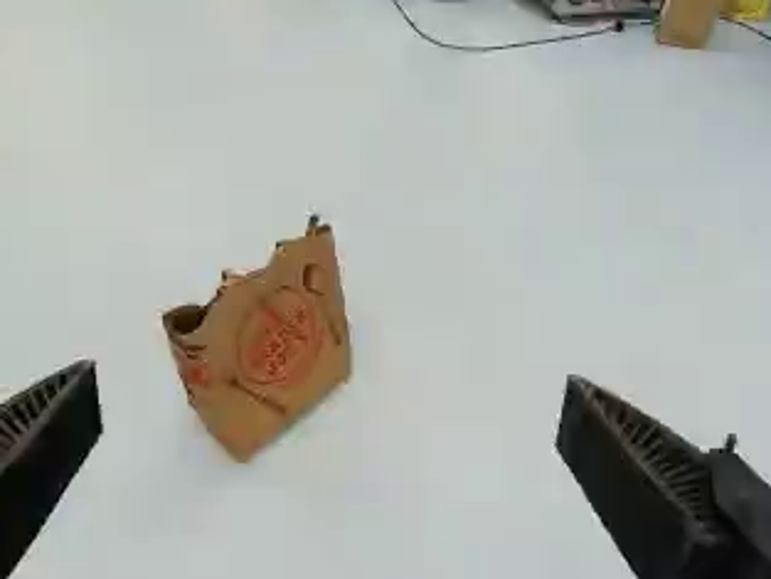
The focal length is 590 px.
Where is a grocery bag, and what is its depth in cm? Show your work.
Location: (267, 351)
Endpoints: (188, 400), (344, 291)
Size in the image = sqrt((344 - 188)^2 + (400 - 291)^2) = 190 px
Real size ≈ 34.5 cm
Depth = focal length * real size / size in the image = 590 * 34.5 / 190 = 107.1 cm
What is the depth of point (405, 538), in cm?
95.7
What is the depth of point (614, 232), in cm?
156.8
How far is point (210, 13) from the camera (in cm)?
268.8
